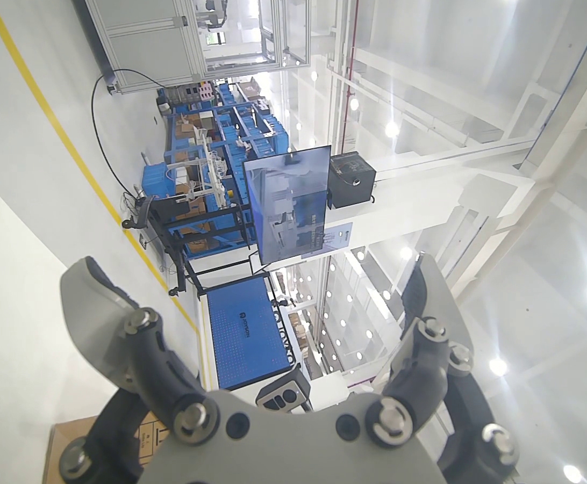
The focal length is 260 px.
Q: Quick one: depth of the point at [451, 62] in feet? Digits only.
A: 13.7
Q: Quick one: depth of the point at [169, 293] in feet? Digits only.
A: 8.7
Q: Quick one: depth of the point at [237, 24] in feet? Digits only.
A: 10.5
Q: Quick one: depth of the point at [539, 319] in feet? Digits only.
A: 14.2
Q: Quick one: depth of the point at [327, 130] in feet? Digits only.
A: 19.3
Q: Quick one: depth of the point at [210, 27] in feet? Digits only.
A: 8.0
